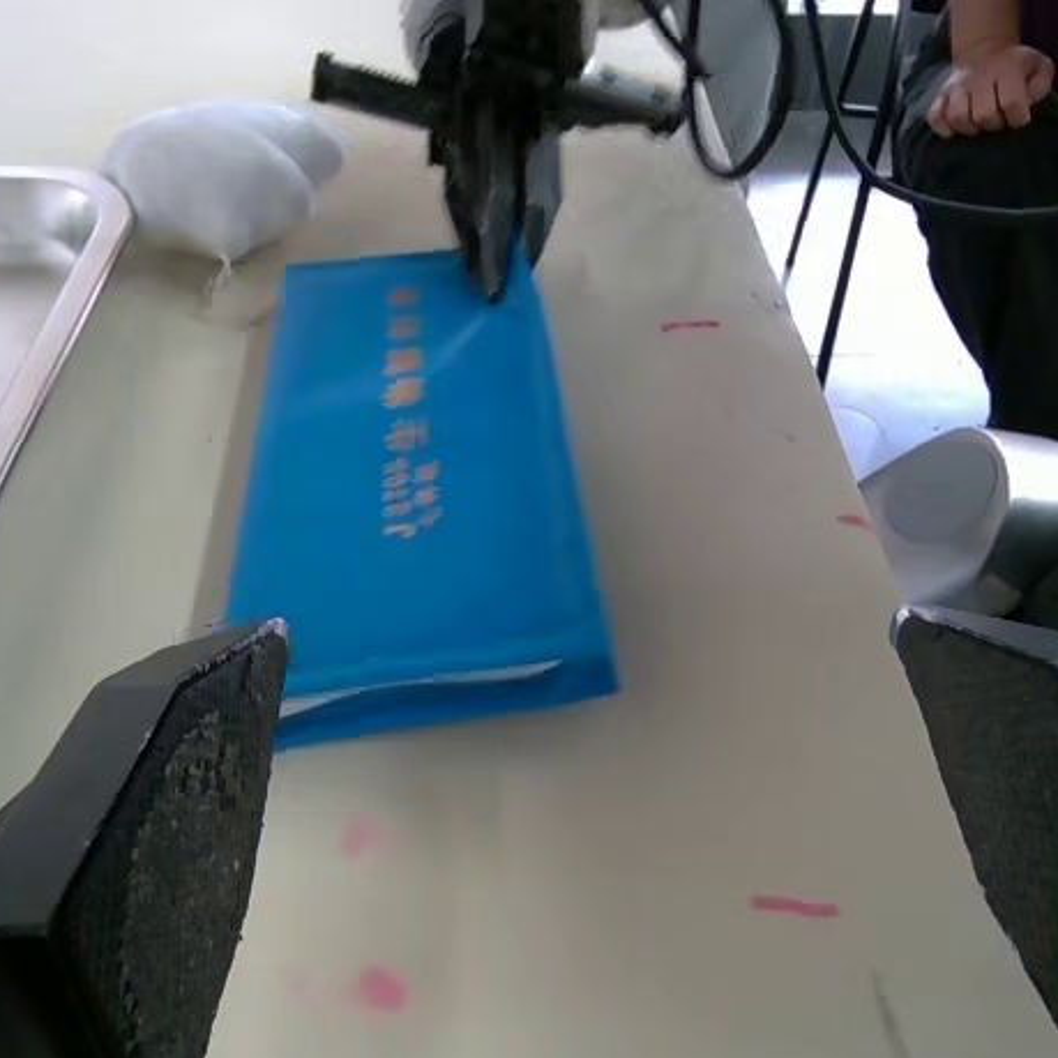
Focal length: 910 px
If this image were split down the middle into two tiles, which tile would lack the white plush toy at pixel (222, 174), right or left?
Right
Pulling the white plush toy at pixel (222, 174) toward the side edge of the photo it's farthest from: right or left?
Right
